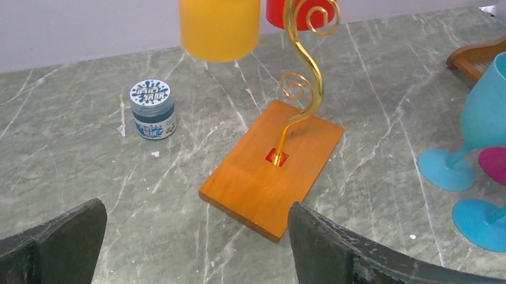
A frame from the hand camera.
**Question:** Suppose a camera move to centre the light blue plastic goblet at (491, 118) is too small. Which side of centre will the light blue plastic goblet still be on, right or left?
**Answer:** right

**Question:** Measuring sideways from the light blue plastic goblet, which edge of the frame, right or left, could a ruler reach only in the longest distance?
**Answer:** left

